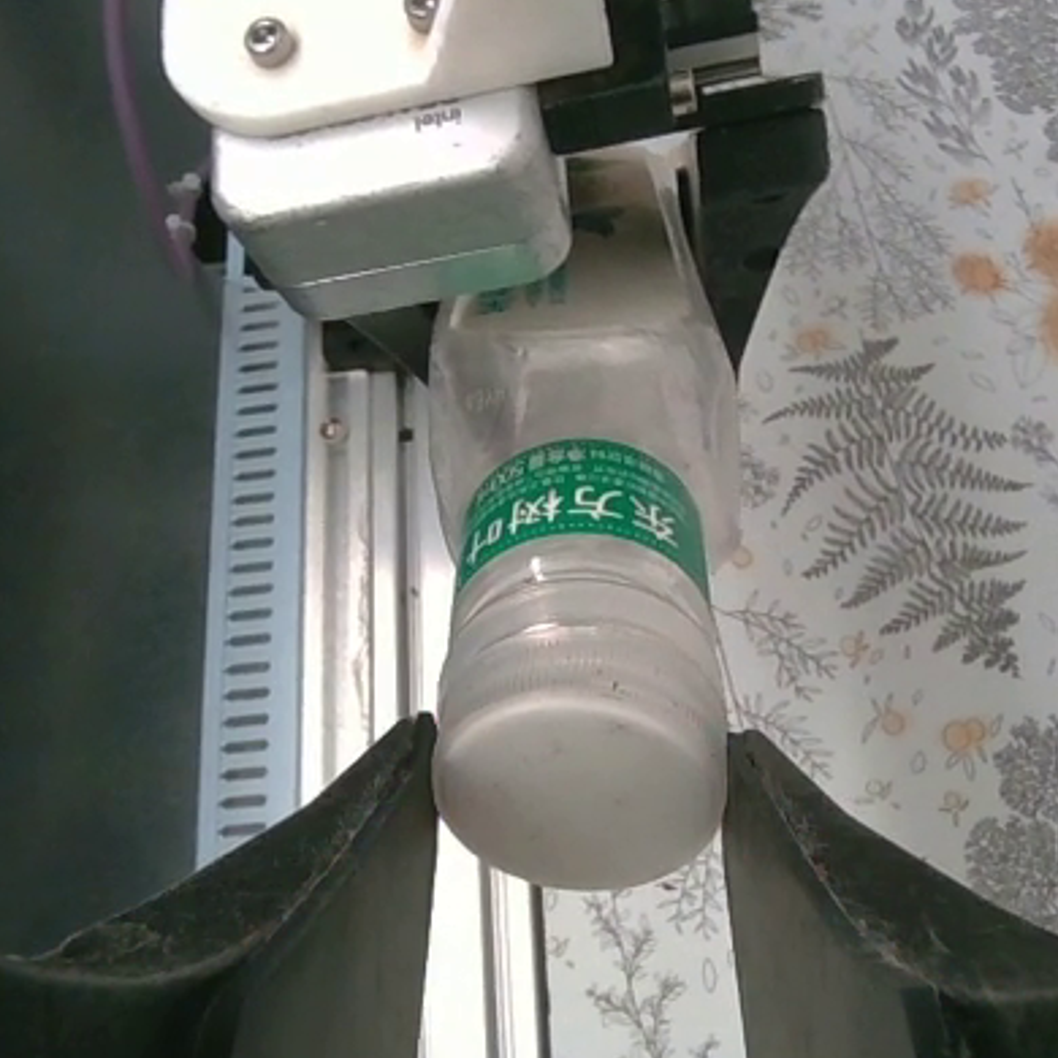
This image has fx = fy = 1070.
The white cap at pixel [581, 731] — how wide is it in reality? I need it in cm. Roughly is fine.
About 4 centimeters.

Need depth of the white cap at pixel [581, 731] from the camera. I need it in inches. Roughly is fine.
About 5 inches.

